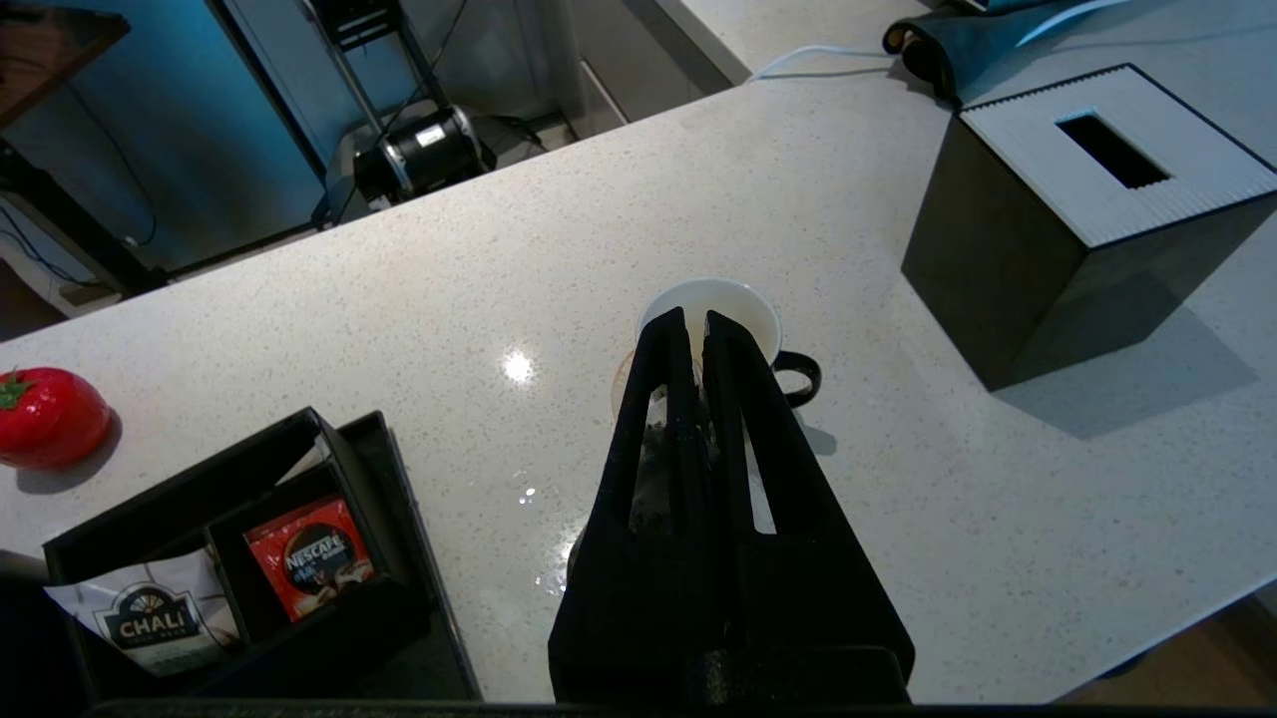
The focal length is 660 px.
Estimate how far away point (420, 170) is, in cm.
134.1
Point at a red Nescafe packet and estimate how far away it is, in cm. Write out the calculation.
Pixel: (307, 546)
Edge pixels: (268, 578), (356, 528)
Size in pixels = sqrt((356 - 268)**2 + (578 - 528)**2) = 101 px
Real size ~ 6.3 cm
Distance from the camera = focal length * real size / size in pixels = 660 * 6.3 / 101 = 41.2 cm
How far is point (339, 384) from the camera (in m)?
0.536
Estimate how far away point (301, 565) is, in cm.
41.1
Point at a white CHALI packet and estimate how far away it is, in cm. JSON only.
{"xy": [153, 606], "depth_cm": 37.6}
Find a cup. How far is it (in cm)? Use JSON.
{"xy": [706, 292], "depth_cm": 43.3}
